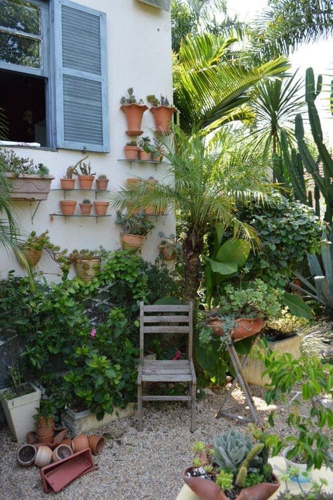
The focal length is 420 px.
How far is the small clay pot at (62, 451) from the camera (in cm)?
321.9
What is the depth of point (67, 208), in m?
4.273
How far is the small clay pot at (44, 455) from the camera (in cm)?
315.8
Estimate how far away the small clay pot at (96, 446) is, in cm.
333.6
